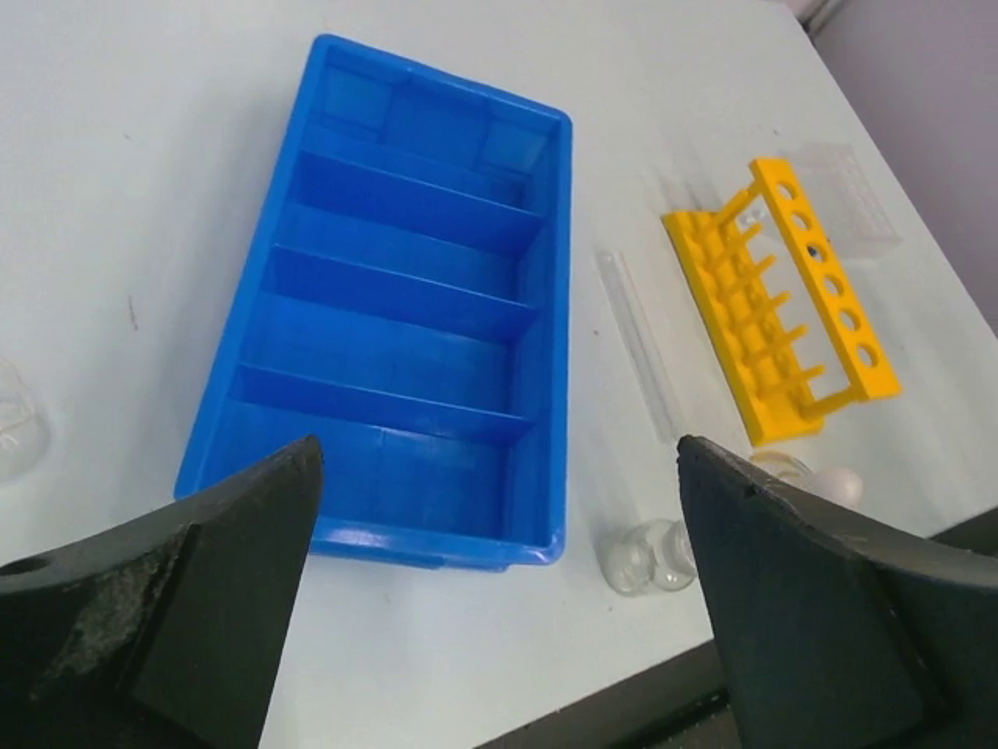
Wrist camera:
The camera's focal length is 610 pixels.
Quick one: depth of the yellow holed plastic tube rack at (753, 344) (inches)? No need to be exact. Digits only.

21

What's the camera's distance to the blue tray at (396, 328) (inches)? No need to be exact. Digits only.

17

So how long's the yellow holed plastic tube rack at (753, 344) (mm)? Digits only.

208

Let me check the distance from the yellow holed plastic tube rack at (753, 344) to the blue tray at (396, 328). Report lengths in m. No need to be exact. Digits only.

0.32

